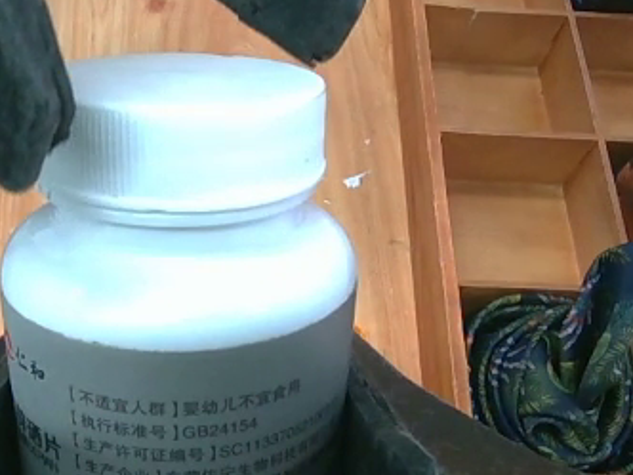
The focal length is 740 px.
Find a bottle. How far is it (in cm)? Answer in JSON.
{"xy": [178, 357], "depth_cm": 8.5}
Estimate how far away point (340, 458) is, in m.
0.110
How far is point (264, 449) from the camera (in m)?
0.092
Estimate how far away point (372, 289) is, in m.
0.384
